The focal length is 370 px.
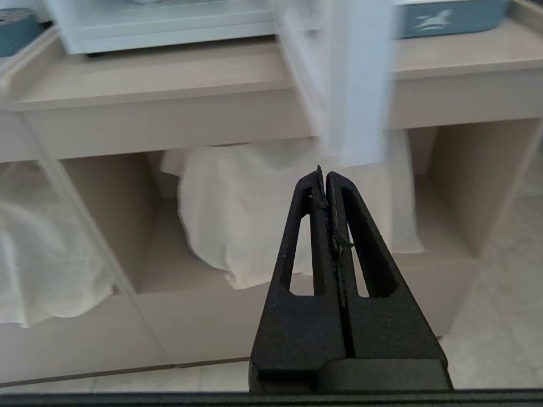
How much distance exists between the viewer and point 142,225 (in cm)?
93.1

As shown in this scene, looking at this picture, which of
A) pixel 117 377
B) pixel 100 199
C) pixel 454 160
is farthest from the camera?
pixel 117 377

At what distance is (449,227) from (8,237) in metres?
1.027

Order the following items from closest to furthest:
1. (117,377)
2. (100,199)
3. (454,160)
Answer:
(100,199), (454,160), (117,377)

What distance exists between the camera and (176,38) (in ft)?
1.990

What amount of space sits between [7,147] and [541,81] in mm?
831

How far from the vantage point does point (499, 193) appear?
72.4cm

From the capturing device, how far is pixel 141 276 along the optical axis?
35.17 inches

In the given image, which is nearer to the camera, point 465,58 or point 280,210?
point 465,58

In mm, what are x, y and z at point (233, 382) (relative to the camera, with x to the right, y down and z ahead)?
(-108, 520, 1073)

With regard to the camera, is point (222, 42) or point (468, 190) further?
point (468, 190)

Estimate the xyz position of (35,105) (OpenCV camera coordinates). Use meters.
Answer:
(-0.329, -0.138, 0.533)

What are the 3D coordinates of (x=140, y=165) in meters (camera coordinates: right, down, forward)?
(-0.334, -0.098, 0.962)

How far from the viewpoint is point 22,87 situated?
544 mm

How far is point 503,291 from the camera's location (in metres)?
1.193

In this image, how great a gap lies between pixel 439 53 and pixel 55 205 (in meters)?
0.819

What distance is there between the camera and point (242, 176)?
761 mm

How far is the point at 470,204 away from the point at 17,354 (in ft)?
4.035

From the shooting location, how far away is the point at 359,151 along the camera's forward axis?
0.314 m

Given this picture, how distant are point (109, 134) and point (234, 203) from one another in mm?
299

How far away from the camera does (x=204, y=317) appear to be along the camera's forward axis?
3.069 feet

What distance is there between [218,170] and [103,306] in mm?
439

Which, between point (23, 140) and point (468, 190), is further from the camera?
point (468, 190)
